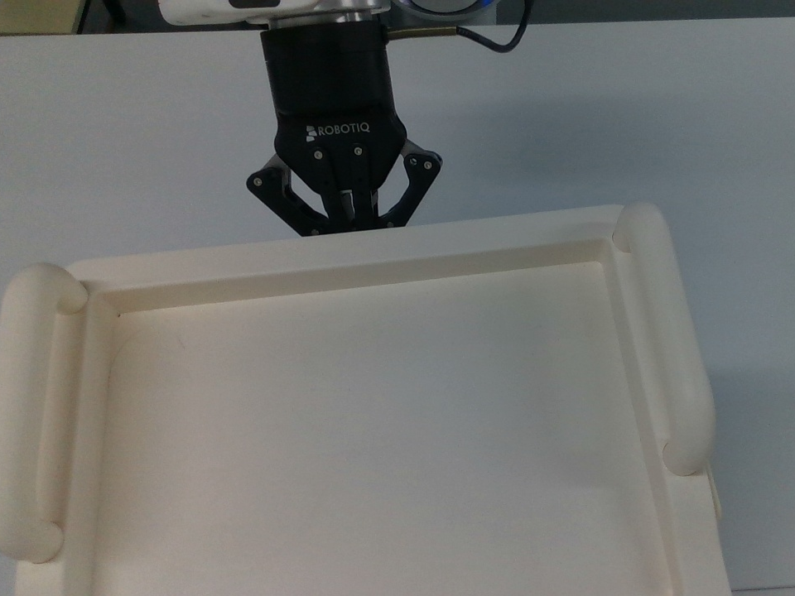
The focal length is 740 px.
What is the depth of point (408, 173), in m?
0.48
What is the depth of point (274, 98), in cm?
45.6
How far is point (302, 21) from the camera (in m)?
0.43
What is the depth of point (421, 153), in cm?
47.9
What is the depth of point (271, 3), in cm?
39.9
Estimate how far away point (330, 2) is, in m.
0.41
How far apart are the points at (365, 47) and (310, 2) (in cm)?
4.1
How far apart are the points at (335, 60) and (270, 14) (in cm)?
5.0
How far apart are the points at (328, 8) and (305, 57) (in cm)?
3.1
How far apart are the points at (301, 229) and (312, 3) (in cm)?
14.2
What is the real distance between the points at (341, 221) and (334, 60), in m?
0.10
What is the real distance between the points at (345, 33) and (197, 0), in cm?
8.1
